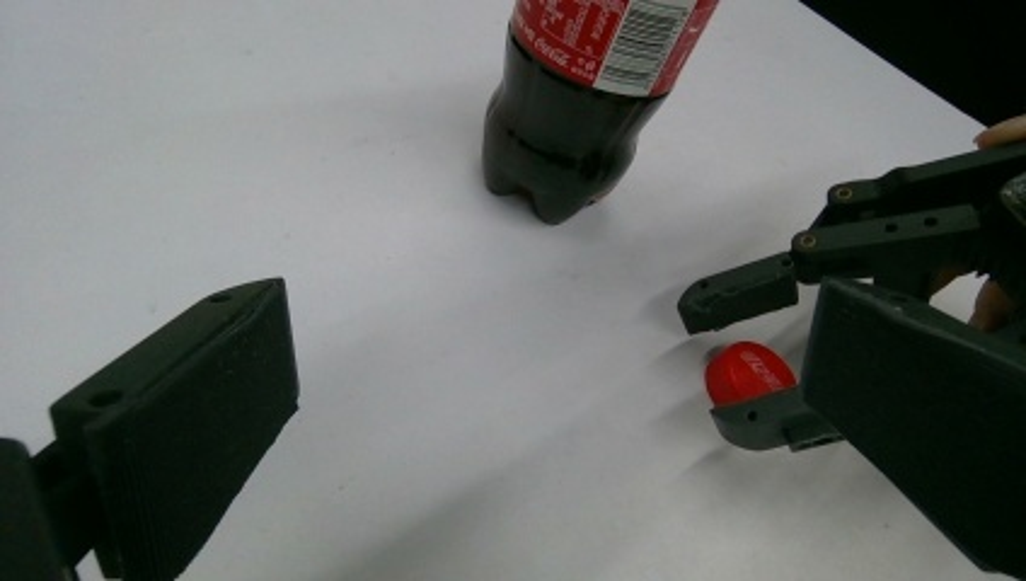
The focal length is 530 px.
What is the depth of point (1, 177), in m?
0.166
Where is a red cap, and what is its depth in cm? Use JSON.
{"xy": [748, 371], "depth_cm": 18.3}
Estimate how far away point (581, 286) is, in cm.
20.5
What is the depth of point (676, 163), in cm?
27.0
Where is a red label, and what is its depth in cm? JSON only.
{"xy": [613, 42], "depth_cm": 15.7}
